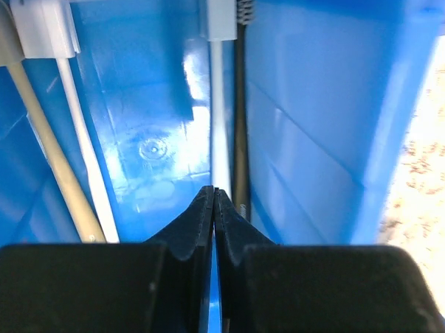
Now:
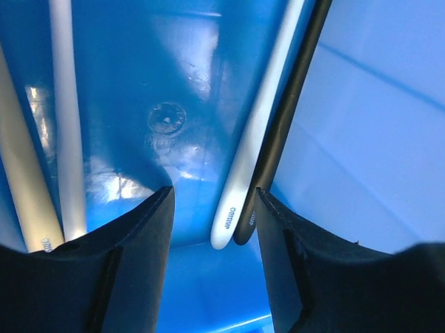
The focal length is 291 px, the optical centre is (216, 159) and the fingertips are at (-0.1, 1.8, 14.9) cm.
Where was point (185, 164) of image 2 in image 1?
[177, 177]
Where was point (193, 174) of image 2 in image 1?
[186, 184]
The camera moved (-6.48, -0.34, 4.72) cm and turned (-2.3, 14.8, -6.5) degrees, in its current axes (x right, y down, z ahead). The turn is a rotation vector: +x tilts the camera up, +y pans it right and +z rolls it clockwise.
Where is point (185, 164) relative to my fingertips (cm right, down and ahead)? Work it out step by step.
Same point in image 1: (177, 177)
Lens distortion: small
With the camera's turn undone = (177, 177) rotated by (2.3, -14.8, 6.5) degrees = (95, 157)
Shift in x = 95 - 185 = -90 px
Pixels from centre = 95 - 216 = -121 px
Depth = (focal length × move right - pixels from centre × move ahead) / shift = (291 × (-6.48) - (-121) × 4.72) / (-90) = (-1885.68 - (-571.12)) / (-90) = -1314.56 / (-90) = 14.6 cm
Right of the camera = (x - centre x) × depth / focal length = (185 - 216) × 14.6 / 291 = -1.6 cm
Down from the camera = (y - centre y) × depth / focal length = (164 - 159) × 14.6 / 291 = 0.3 cm
From the fingertips = (right, down, depth) - fingertips = (-1.6, 0.3, 14.6) - (-0.1, 1.8, 14.9) = (-1.5, -1.5, -0.3) cm
If I closed now, would that point be between the fingertips? maybe
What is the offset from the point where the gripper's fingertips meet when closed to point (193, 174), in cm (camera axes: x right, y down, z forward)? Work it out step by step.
Same point in image 1: (186, 184)
Lens distortion: small
With the camera's turn undone = (186, 184) rotated by (2.3, -14.8, 6.5) degrees = (104, 165)
Shift in x = 104 - 193 = -89 px
Pixels from centre = 104 - 216 = -112 px
Depth = (focal length × move right - pixels from centre × move ahead) / shift = (291 × (-6.48) - (-112) × 4.72) / (-89) = (-1885.68 - (-528.64)) / (-89) = -1357.04 / (-89) = 15.2 cm
Right of the camera = (x - centre x) × depth / focal length = (193 - 216) × 15.2 / 291 = -1.2 cm
Down from the camera = (y - centre y) × depth / focal length = (174 - 159) × 15.2 / 291 = 0.8 cm
From the fingertips = (right, down, depth) - fingertips = (-1.2, 0.8, 15.2) - (-0.1, 1.8, 14.9) = (-1.1, -1.0, 0.3) cm
If I closed now, would that point be between the fingertips? maybe
